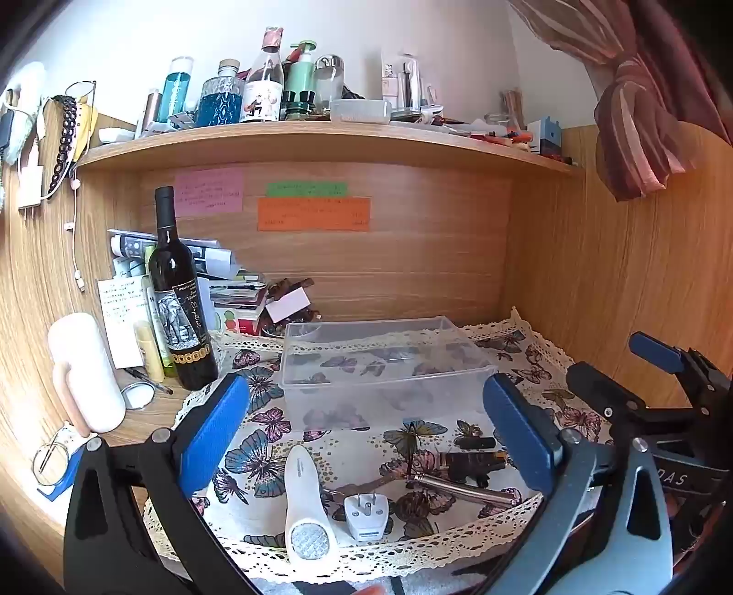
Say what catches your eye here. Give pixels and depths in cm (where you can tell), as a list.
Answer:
- small mirror (137, 394)
- white plug adapter (367, 517): 17.5 cm
- white foot file (304, 504): 18.2 cm
- crowded shelf (320, 142): 30.8 cm
- white cylinder (82, 370)
- clear plastic bin (380, 366)

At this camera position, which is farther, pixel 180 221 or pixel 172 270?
pixel 180 221

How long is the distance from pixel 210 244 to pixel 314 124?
0.746 feet

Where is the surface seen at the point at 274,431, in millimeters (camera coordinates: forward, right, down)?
(295, -110, 162)

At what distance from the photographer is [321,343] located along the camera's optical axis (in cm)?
46.5

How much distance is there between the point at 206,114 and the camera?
0.824 ft

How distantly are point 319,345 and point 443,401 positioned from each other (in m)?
0.228

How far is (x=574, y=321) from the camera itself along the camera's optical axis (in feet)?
1.276

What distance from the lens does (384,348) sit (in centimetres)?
49.8

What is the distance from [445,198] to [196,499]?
24.25 inches

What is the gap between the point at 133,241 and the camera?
0.315 m

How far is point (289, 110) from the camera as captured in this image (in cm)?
29.4

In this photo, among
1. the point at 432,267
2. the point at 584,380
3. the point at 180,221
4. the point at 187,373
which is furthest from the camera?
the point at 432,267

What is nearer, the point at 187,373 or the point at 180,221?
the point at 187,373

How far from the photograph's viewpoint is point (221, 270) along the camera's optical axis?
0.384 m

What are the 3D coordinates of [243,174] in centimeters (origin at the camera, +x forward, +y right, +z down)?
(44.1, -22.3, -22.0)

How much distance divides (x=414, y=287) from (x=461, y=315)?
14.2cm

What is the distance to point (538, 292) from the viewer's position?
48.2cm
